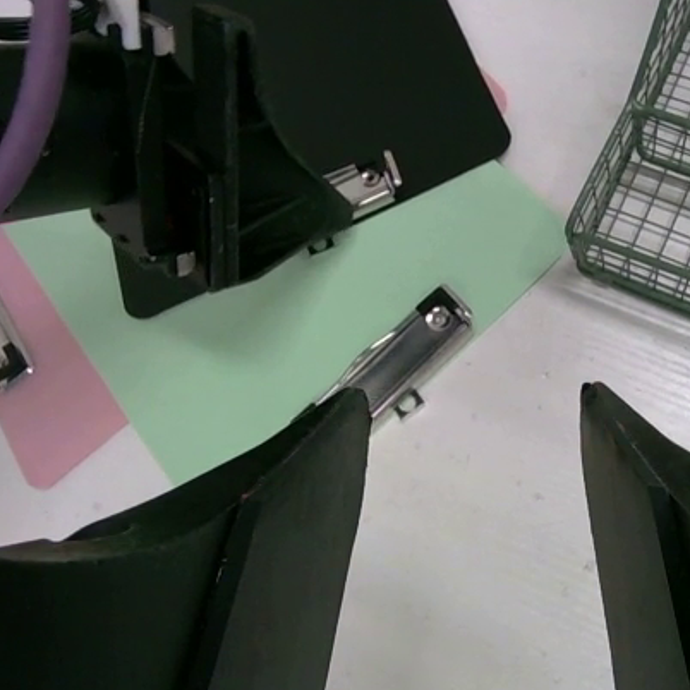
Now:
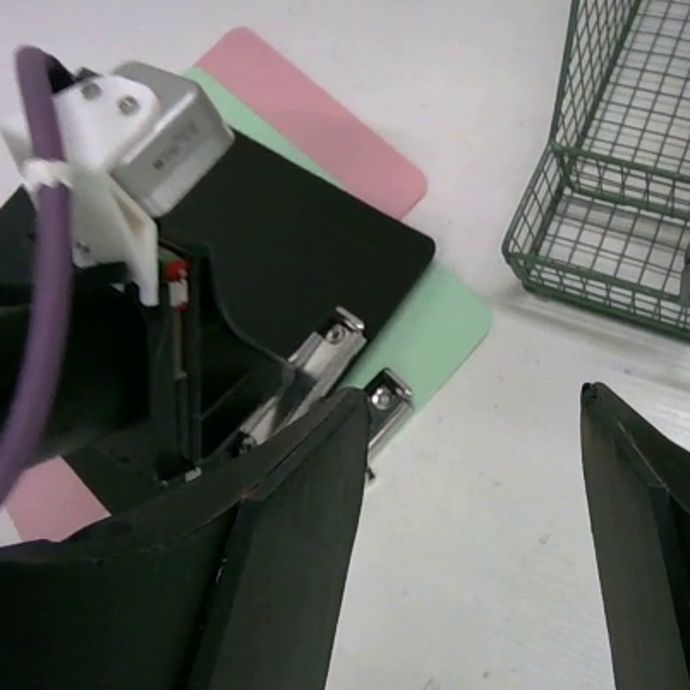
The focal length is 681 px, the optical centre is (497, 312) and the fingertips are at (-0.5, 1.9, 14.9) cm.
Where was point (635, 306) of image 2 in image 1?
out of view
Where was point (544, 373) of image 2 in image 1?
[598, 372]
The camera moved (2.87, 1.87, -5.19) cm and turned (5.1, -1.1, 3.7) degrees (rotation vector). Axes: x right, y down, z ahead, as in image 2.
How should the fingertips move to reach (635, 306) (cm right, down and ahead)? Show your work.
Match in image 1: out of view, so can't triangulate
Estimated depth ≈ 33.8 cm
Right of the camera = (x − centre x) × depth ÷ focal length = (635 − 497) × 33.8 ÷ 681 = 6.8 cm
Down from the camera = (y − centre y) × depth ÷ focal length = (306 − 312) × 33.8 ÷ 681 = -0.3 cm
From the fingertips = (right, down, depth) − fingertips = (6.8, -0.3, 33.8) − (-0.5, 1.9, 14.9) = (7.3, -2.2, 18.9) cm
Is that point where the fingertips would close? no
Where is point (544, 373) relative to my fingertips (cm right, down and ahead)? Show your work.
Match in image 1: (598, 372)
Lens distortion: small
Corrected for the turn = (598, 372) rotated by (-5.1, 1.1, -3.7) degrees = (618, 427)
Shift in x = 618 − 544 = 74 px
Pixels from centre = 618 − 497 = 121 px
Depth = (focal length × move right − pixels from centre × move ahead) ÷ shift = (681 × 2.87 − 121 × (-5.19)) ÷ 74 = (1954.47 − (-627.99)) ÷ 74 = 2582.46 ÷ 74 = 34.9 cm
Right of the camera = (x − centre x) × depth ÷ focal length = (544 − 497) × 34.9 ÷ 681 = 2.4 cm
Down from the camera = (y − centre y) × depth ÷ focal length = (373 − 312) × 34.9 ÷ 681 = 3.1 cm
From the fingertips = (right, down, depth) − fingertips = (2.4, 3.1, 34.9) − (-0.5, 1.9, 14.9) = (2.9, 1.2, 20.0) cm
Is that point where the fingertips would close? no
